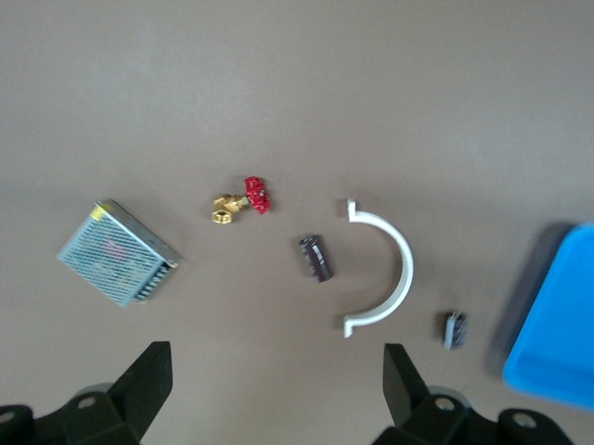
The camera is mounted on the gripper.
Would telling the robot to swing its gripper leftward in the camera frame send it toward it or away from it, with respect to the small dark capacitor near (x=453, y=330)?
away from it
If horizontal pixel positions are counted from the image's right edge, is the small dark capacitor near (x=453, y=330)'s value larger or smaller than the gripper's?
smaller
